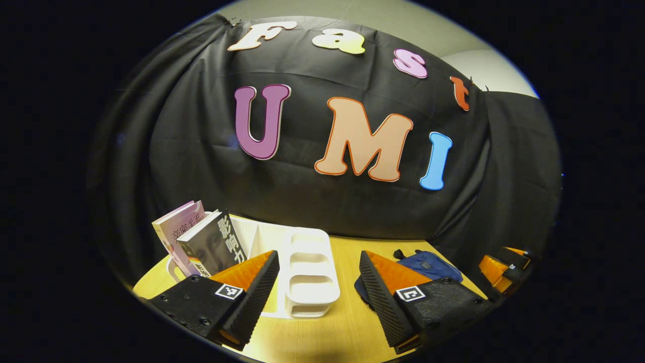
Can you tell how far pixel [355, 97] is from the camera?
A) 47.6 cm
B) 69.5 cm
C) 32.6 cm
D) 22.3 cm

A) 47.6 cm

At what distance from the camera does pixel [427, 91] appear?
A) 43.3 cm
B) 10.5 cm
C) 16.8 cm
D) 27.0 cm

A) 43.3 cm

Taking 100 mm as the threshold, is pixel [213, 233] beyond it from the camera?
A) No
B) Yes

B) Yes

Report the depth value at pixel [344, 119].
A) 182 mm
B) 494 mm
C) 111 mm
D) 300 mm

B) 494 mm

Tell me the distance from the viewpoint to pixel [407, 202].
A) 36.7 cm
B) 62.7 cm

B) 62.7 cm

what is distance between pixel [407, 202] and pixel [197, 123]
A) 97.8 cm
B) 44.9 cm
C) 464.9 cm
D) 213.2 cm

A) 97.8 cm

